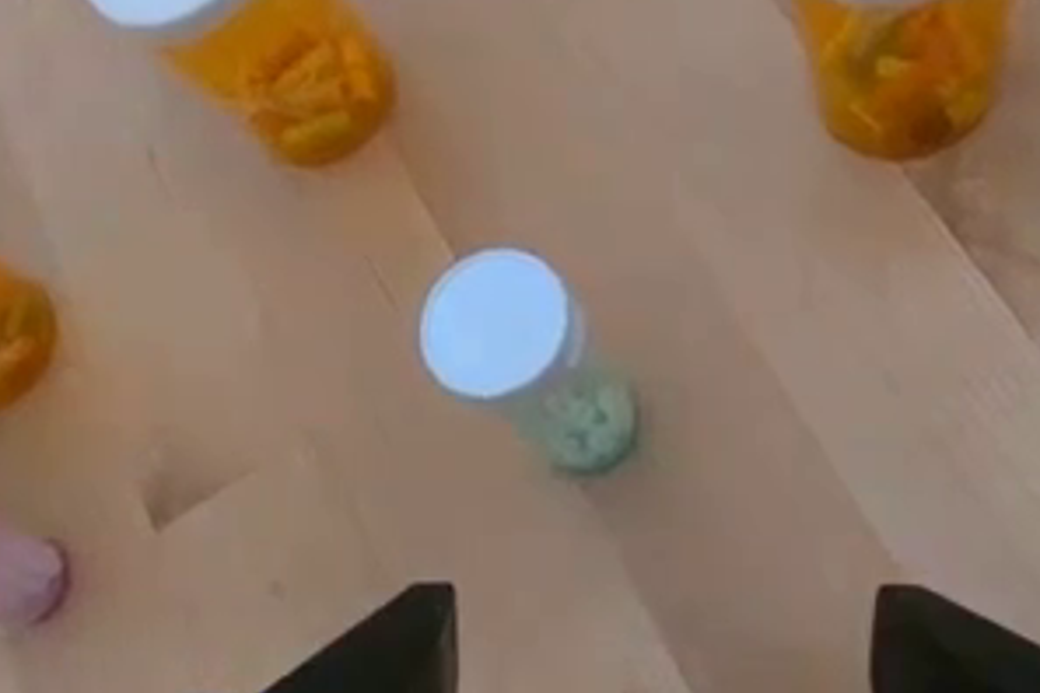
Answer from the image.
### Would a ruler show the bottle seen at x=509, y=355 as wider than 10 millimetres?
Yes.

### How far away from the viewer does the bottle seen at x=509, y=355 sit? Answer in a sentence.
The camera is separated from the bottle seen at x=509, y=355 by 18.6 centimetres.

